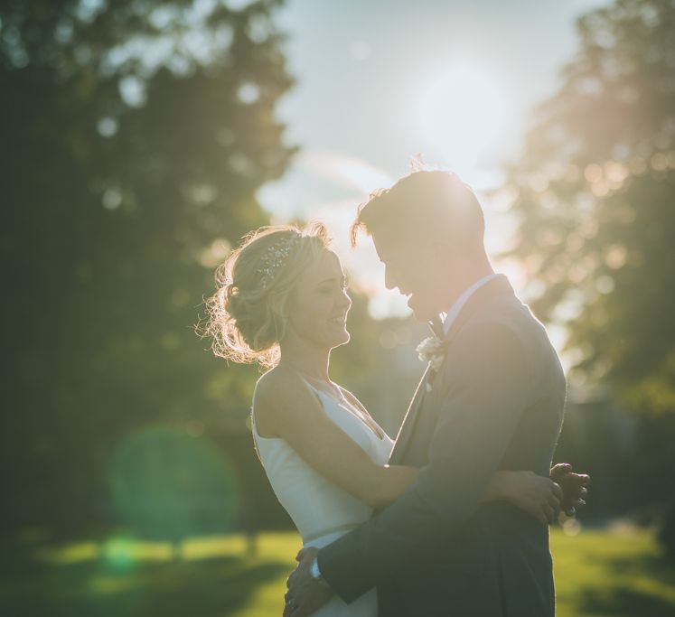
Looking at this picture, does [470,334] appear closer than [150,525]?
Yes

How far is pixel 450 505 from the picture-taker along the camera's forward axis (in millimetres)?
3018

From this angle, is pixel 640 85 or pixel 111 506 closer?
pixel 640 85

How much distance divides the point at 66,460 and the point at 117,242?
7564mm

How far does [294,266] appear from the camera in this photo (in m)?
4.31

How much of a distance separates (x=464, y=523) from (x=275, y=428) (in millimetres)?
1055

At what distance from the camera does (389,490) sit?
3484mm

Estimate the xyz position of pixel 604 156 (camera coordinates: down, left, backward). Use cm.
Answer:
(-392, -688, -2316)

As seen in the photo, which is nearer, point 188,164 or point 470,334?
point 470,334

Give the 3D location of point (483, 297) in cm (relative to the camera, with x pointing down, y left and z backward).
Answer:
(-4, -55, -335)

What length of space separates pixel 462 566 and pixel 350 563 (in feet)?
1.31

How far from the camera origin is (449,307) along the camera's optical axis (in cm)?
344

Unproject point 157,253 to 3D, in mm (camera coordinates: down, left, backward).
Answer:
(-1375, 4486, -22375)

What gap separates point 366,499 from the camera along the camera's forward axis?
3574 mm

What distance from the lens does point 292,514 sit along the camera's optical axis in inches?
162

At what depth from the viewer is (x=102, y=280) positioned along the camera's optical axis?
856 inches

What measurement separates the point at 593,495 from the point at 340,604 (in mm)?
40747

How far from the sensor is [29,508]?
32.7 m

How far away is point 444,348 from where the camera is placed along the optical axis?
334 cm

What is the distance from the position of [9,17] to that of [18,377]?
8.78 meters

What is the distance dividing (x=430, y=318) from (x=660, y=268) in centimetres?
1885

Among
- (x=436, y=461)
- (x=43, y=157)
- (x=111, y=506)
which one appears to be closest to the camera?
(x=436, y=461)

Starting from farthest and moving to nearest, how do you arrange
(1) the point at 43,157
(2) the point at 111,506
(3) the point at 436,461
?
(2) the point at 111,506 → (1) the point at 43,157 → (3) the point at 436,461
